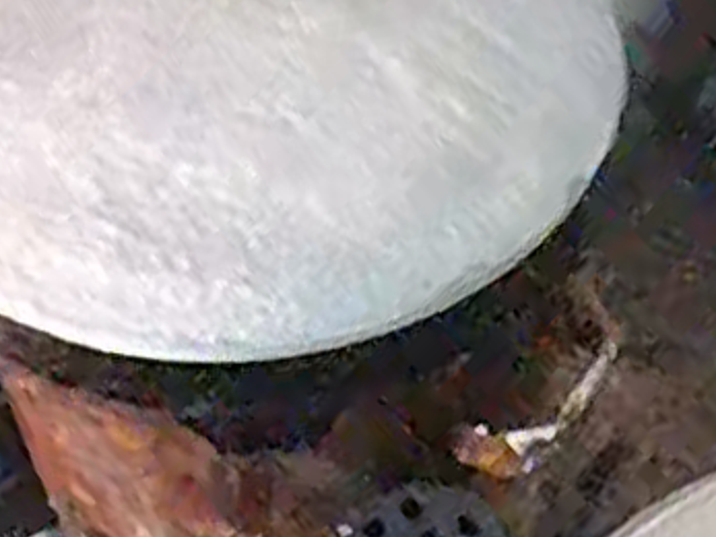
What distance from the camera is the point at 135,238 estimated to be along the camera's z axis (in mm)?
648

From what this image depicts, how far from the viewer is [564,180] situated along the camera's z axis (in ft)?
2.172

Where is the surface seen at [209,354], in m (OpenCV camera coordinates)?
(-0.067, 0.039, 0.619)

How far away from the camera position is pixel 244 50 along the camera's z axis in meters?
0.723

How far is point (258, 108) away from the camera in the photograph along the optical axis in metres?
0.701

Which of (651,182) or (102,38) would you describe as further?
(651,182)

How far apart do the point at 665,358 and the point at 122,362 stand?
36.40 inches

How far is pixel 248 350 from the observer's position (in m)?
0.621

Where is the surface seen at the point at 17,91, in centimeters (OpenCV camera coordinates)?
(-17.7, -9.2, 70.7)

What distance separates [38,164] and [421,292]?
0.669 ft

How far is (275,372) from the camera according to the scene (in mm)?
632

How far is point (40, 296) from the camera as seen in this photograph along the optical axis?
0.637 m

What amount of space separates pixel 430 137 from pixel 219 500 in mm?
232

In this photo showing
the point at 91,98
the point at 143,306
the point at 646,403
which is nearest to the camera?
the point at 143,306

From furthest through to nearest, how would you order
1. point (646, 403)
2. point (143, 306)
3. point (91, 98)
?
1. point (646, 403)
2. point (91, 98)
3. point (143, 306)

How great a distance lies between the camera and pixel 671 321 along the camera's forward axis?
1.460m

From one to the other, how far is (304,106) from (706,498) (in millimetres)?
279

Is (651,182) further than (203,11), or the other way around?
(651,182)

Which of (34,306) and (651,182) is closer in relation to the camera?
(34,306)

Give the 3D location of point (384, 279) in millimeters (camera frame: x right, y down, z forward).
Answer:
(12, 5, 636)

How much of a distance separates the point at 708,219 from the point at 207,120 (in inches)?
35.19

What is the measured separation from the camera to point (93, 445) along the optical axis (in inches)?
30.91

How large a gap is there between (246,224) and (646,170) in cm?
88.4
